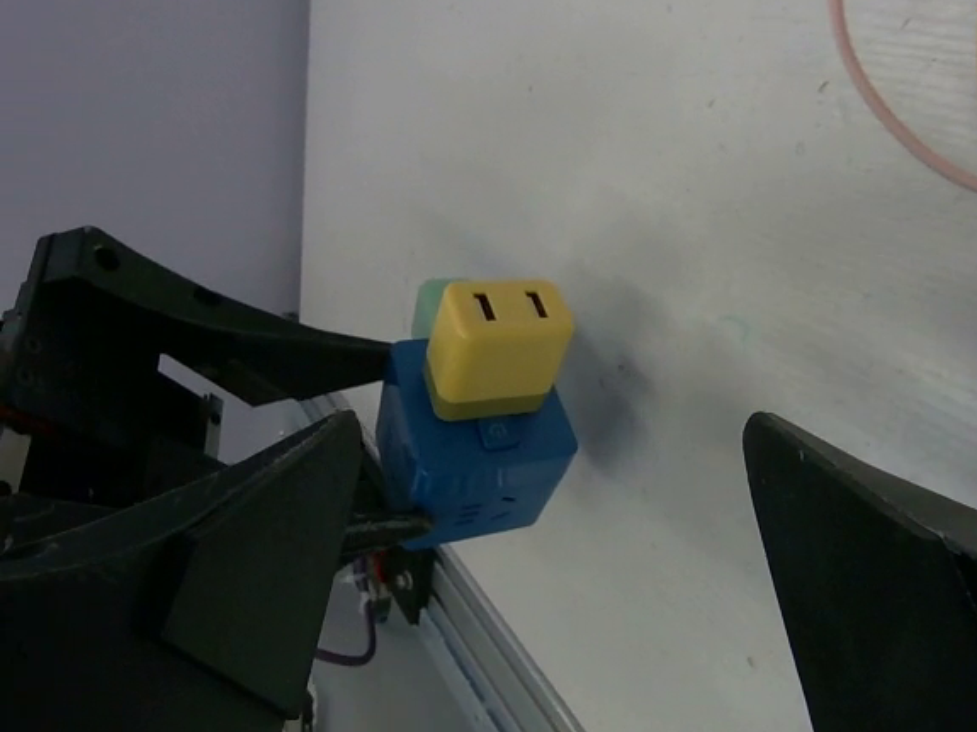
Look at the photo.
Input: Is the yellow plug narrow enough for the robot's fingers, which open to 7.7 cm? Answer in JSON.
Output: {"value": true}
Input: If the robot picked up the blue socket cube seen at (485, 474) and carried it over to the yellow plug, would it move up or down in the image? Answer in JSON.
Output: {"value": "up"}
